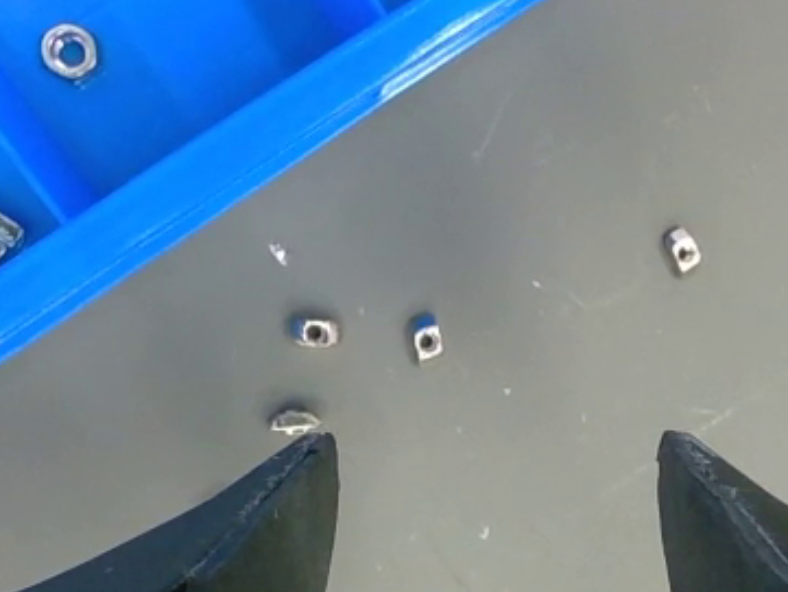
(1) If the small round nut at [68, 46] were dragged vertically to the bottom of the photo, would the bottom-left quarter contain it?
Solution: yes
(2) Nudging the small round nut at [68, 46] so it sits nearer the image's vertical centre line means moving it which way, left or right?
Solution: right
